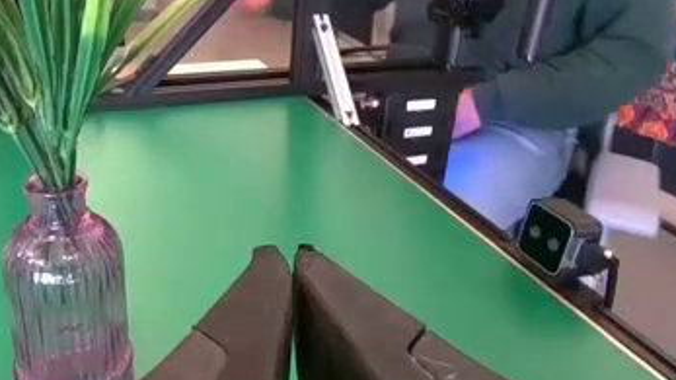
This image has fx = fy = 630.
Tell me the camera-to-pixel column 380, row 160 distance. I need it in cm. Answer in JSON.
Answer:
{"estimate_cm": 66.4}
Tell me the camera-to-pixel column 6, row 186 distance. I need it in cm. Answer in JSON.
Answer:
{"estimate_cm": 52.6}
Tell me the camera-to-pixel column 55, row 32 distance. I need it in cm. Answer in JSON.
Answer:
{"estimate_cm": 22.1}
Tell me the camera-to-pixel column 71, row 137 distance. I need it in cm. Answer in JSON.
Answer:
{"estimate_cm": 26.0}
